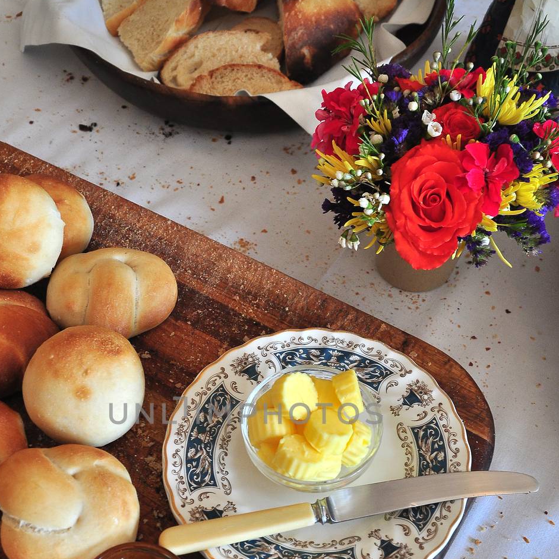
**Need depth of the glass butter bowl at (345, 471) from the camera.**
~20.7 in.

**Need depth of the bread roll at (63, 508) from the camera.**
~19.3 in.

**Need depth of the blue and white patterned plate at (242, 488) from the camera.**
~21.4 in.

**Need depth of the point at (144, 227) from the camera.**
~25.8 in.

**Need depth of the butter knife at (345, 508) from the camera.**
~20.4 in.

